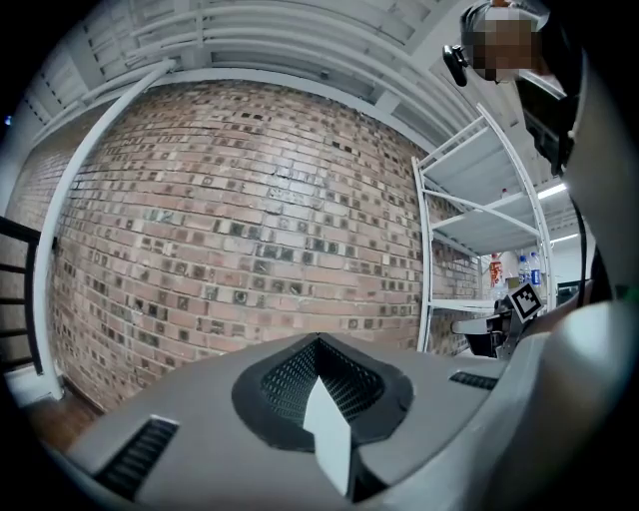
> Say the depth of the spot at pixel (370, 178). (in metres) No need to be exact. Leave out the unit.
0.78
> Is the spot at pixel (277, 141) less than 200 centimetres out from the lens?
yes
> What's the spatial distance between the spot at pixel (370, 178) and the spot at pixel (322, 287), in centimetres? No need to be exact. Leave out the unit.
66
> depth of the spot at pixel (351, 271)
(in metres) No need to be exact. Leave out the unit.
0.64
